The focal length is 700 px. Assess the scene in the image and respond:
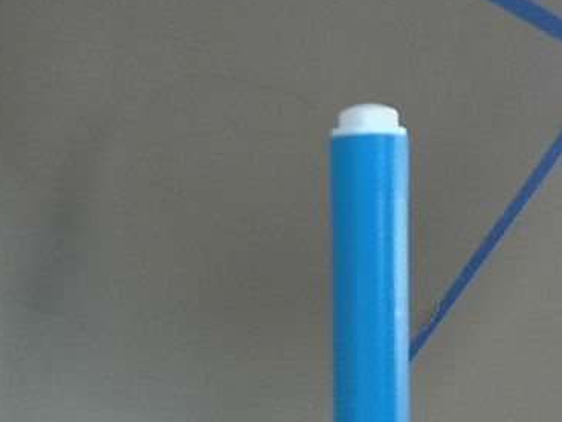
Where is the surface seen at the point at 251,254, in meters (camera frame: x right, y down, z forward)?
(-0.017, 0.024, 0.398)

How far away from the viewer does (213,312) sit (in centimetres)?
41.3

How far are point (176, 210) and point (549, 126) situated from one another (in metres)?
0.22

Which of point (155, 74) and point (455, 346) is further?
point (455, 346)

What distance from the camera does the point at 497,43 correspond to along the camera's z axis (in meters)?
0.36

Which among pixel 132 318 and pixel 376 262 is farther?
pixel 132 318

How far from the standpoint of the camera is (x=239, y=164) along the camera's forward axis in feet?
1.20

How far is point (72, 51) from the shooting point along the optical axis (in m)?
0.32

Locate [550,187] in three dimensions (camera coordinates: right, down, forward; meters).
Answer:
(0.165, -0.014, 0.425)

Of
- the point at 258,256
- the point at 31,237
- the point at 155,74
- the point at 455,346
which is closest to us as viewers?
the point at 155,74

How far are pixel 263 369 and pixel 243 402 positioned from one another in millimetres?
30

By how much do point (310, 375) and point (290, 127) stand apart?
0.18 meters

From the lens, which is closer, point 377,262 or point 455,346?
point 377,262

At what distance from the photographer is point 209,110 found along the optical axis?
34.5 centimetres

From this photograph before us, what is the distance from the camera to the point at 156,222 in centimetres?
37.2

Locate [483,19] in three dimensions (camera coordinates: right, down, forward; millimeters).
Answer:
(103, -98, 354)

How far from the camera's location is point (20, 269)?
0.37 m

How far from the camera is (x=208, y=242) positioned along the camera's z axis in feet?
1.27

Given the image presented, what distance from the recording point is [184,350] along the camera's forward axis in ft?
1.39

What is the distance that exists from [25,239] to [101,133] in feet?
0.23

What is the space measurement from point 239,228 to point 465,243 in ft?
0.48

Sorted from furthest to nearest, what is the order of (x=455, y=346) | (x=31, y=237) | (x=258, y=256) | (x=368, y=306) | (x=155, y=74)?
1. (x=455, y=346)
2. (x=258, y=256)
3. (x=31, y=237)
4. (x=155, y=74)
5. (x=368, y=306)

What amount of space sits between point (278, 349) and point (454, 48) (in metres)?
0.21
